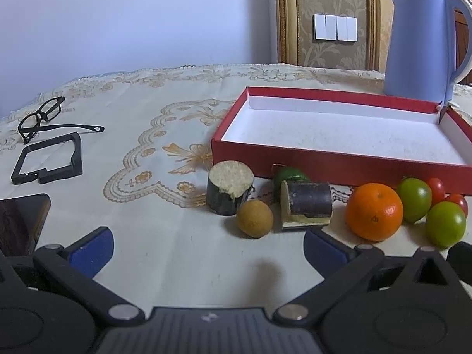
Tell me how wide the small yellow-brown fruit located at x=254, y=217 is.
A) 2.7 centimetres B) 1.4 centimetres
Answer: A
Need to know the nearer one: the phone located at x=9, y=225 or the blue kettle located at x=420, y=68.
A) the blue kettle B) the phone
Answer: B
